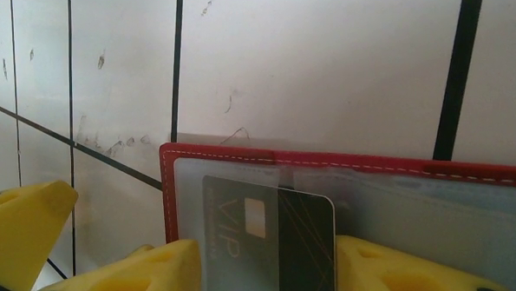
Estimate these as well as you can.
The distance between the camera and the thin black glossy credit card comes out to 108 millimetres.
The lateral offset of the thin black glossy credit card from the gripper fingertips is 2 millimetres to the right.
